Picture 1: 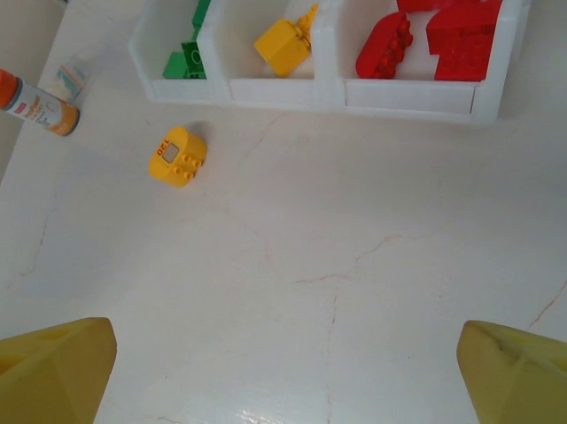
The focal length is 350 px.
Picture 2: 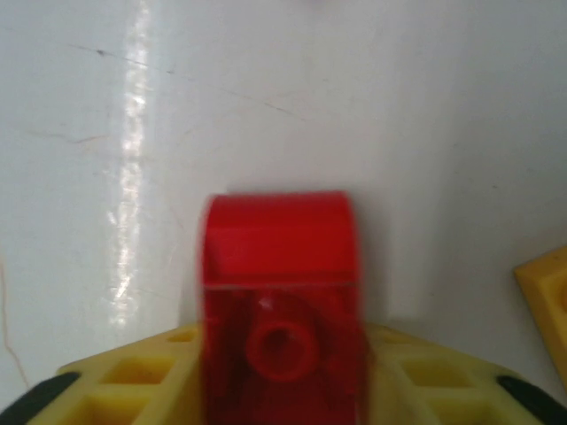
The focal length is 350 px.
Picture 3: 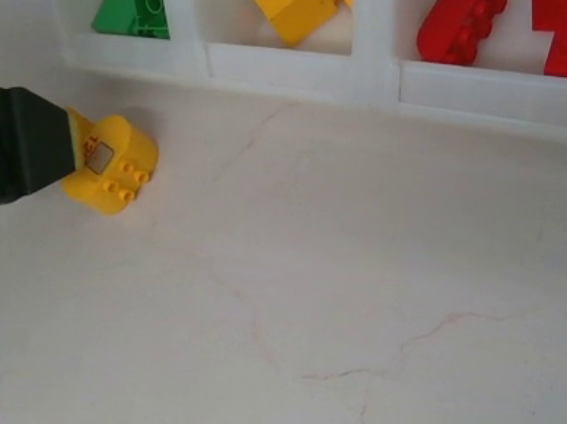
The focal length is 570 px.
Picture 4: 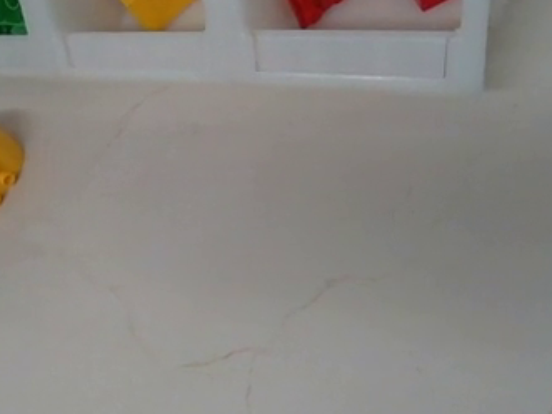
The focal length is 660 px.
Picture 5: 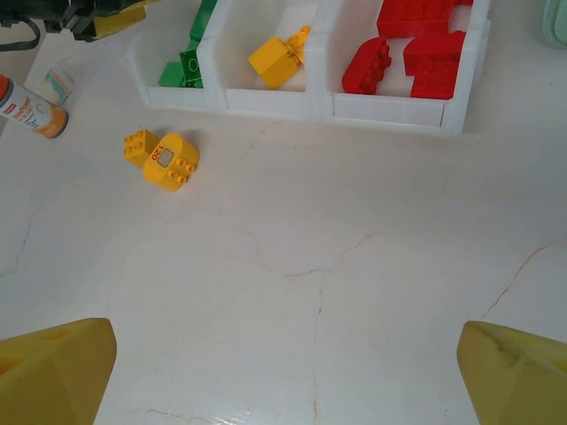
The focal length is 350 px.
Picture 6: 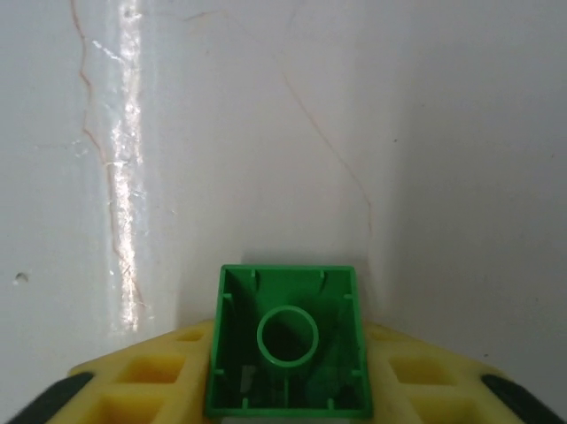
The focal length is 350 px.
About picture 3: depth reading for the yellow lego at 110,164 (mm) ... 363
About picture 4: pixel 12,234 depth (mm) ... 385
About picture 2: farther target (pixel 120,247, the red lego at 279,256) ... pixel 120,247
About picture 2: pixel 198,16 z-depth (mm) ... 83
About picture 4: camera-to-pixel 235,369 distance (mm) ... 308
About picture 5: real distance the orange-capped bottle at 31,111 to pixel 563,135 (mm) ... 634
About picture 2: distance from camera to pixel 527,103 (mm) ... 83
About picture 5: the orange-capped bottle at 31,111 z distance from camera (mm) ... 503
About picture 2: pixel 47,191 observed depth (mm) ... 90
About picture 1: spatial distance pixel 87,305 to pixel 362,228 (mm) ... 345
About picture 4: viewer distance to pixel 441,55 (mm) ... 289
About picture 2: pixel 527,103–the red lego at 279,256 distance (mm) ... 71
